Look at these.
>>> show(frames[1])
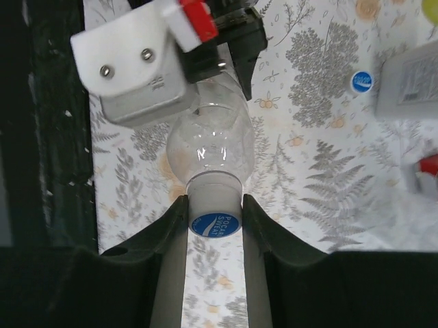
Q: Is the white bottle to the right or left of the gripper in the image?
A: Right
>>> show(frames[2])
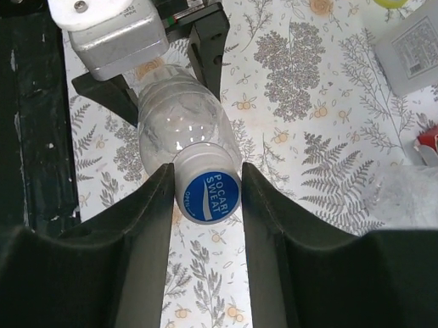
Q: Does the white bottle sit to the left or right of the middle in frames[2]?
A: Right
